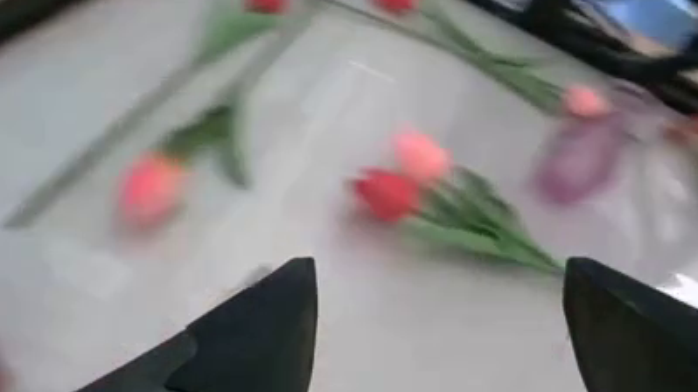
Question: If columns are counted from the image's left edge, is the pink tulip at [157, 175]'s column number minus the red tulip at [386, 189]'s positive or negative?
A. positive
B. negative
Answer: B

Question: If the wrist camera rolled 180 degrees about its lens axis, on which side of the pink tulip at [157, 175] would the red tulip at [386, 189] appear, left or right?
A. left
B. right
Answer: A

